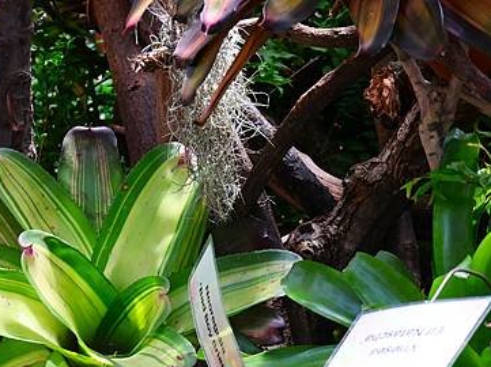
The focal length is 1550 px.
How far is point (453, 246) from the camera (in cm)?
165.0
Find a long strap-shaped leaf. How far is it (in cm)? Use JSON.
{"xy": [150, 219], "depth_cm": 182.9}
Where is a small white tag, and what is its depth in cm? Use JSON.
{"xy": [403, 344], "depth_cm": 140.2}
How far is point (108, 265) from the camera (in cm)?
183.1
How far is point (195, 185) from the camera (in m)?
1.842
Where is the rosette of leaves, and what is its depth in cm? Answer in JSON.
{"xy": [83, 280], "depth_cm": 176.0}
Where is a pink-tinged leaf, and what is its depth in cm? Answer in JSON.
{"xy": [235, 70], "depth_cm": 156.6}
